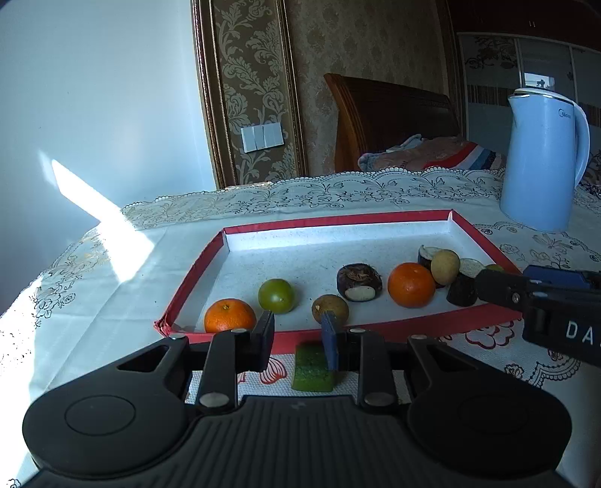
Operator: If this photo were mirrored left-to-right, would the green fruit seen at column 276, row 294 then appear to the right of the little orange fruit seen at column 412, row 287?
Robot: Yes.
Operator: Which is horizontally closer to the left edge of the image, the green fruit seen at column 276, row 294 or the little orange fruit seen at column 412, row 287?
Robot: The green fruit.
